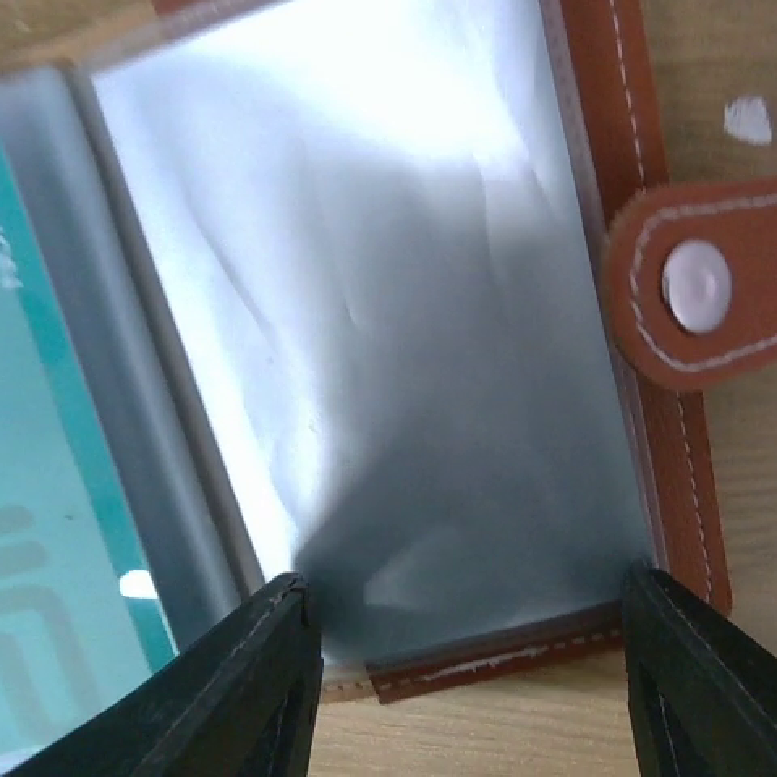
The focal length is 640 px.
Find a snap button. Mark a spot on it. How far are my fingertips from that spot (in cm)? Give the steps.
Where the fingertips would meet: at (471, 608), depth ≈ 9.6 cm
Snap button: at (698, 279), depth ≈ 8.4 cm
Forward = object depth - fingertip depth = 8.4 - 9.6 = -1.2 cm
Right of the fingertips ≈ 3.0 cm
Down from the fingertips ≈ -4.8 cm
Straight-line distance = √(forward² + right² + down²) = √((-1.2)² + 3.0² + (-4.8)²) = 5.8 cm
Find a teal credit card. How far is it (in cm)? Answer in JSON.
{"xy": [50, 646], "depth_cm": 9.2}
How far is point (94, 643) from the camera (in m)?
0.091
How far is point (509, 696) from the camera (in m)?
0.104
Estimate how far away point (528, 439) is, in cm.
9.4
